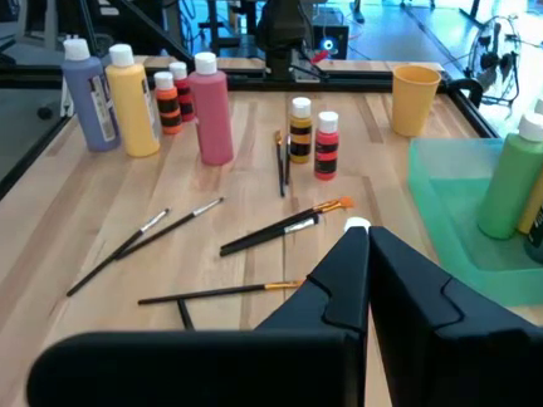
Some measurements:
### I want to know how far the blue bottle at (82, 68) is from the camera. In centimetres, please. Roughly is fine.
55 centimetres

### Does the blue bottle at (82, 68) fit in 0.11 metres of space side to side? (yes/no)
yes

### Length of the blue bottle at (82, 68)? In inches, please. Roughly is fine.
6 inches

